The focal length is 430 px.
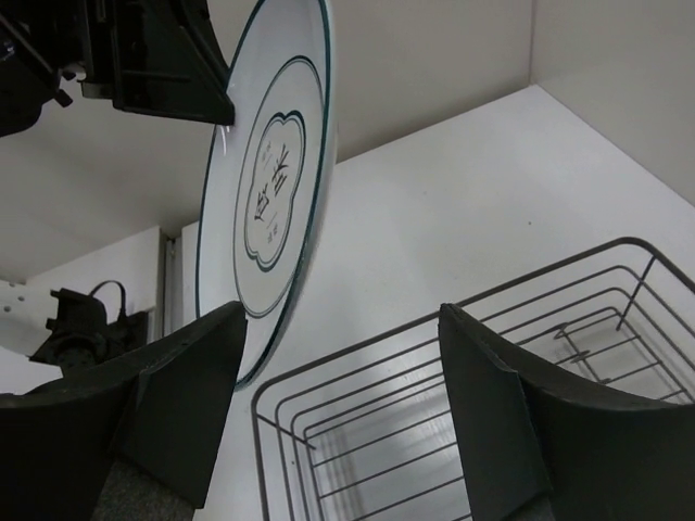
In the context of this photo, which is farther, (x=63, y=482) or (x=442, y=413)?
(x=442, y=413)

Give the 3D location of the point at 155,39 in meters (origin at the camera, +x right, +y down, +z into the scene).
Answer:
(-0.117, -0.127, 0.246)

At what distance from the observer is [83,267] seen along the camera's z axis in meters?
0.77

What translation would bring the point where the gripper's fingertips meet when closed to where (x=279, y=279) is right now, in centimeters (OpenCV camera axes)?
(-2.4, -1.1, 1.5)

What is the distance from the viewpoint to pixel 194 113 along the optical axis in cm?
25.3

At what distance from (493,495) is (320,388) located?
17.12 inches

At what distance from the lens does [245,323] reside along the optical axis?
0.15 meters

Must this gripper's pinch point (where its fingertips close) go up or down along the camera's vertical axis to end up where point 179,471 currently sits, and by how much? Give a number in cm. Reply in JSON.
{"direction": "down", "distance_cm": 3.0}

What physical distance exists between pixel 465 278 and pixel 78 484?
52.0 centimetres

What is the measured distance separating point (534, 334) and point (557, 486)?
454 mm

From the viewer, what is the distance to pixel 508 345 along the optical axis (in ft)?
0.34

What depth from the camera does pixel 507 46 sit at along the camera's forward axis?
723 millimetres

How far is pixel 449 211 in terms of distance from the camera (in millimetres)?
630

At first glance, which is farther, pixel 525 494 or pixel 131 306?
pixel 131 306

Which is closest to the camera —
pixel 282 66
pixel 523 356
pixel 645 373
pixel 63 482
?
pixel 63 482

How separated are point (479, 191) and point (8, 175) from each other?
28.40 inches

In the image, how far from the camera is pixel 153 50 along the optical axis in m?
0.25

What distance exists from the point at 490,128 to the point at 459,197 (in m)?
0.17

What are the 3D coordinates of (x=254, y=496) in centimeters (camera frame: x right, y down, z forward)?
(-10.9, 25.5, 45.0)

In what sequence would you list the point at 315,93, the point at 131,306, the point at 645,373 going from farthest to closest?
the point at 131,306
the point at 645,373
the point at 315,93

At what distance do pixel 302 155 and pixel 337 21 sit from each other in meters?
0.55

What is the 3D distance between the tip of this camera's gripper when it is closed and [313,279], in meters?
0.47

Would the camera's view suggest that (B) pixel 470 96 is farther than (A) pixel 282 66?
Yes

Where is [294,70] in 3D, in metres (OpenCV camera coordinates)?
(-0.026, -0.079, 0.180)

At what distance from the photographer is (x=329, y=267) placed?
2.042 feet

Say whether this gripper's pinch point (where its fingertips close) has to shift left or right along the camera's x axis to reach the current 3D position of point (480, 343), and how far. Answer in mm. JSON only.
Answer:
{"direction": "right", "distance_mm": 36}

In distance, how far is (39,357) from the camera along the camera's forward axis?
47.9cm
